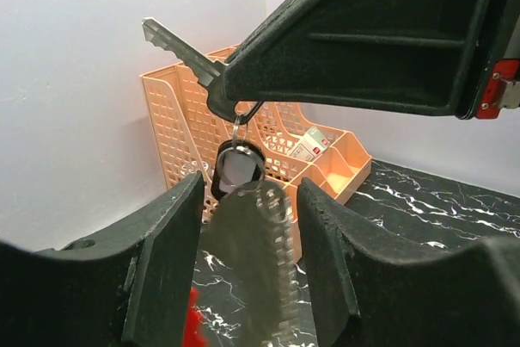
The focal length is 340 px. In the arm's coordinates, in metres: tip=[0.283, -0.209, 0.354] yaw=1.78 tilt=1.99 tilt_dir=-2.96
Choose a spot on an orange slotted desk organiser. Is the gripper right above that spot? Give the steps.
Orange slotted desk organiser: at (188, 132)
Spot straight below the gripper: (248, 185)
Offset right in the picture ≈ -0.121 m
Offset up in the picture ≈ 0.402 m
Picture right, in the arm's axes = (cos(yaw), sin(yaw)) = (cos(1.78), sin(1.78)) = (-0.208, 0.978)
Picture up, in the arm's axes = (-sin(yaw), cos(yaw)) = (-0.978, -0.208)
Move = offset right * picture right + offset up * picture up = -0.121 * (-0.208, 0.978) + 0.402 * (-0.978, -0.208) = (-0.368, -0.202) m
Goal = tip + move = (0.283, -0.209) + (-0.368, -0.202) = (-0.085, -0.411) m
Distance to move = sqrt((-0.368)^2 + (-0.202)^2) = 0.420 m
Lined up (within 0.02 m)? 0.420 >= 0.02, so no
